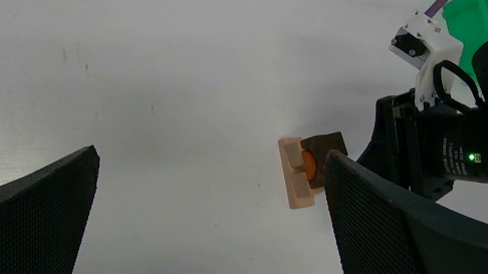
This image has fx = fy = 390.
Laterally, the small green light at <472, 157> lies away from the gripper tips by 7.7 inches right.
